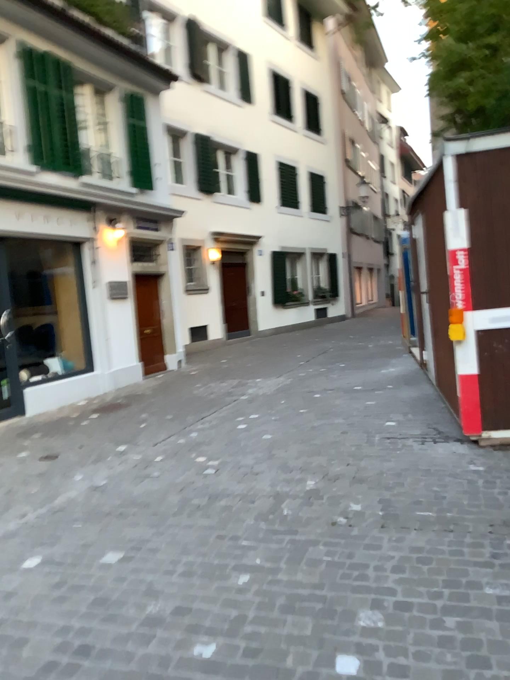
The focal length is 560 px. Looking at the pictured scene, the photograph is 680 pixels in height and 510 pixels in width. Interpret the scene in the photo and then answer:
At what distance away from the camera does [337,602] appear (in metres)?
2.48

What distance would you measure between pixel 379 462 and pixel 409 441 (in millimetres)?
581

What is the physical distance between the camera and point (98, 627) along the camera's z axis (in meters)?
2.51

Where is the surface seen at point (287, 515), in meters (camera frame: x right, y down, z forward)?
(0.20, 1.13, 3.49)

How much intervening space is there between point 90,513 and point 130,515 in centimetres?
33

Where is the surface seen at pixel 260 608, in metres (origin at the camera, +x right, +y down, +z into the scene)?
(0.03, 1.23, 2.51)

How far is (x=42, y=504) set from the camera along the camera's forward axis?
13.7 ft

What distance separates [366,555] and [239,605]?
727 mm

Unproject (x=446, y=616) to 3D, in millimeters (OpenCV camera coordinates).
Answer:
(782, 1153, 2293)

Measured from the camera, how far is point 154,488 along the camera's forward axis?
425cm

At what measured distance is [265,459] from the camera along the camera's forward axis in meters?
4.71

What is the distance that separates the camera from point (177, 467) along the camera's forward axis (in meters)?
4.72

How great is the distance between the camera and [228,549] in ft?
10.2

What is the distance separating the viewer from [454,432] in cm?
483

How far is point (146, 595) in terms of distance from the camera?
8.97 ft
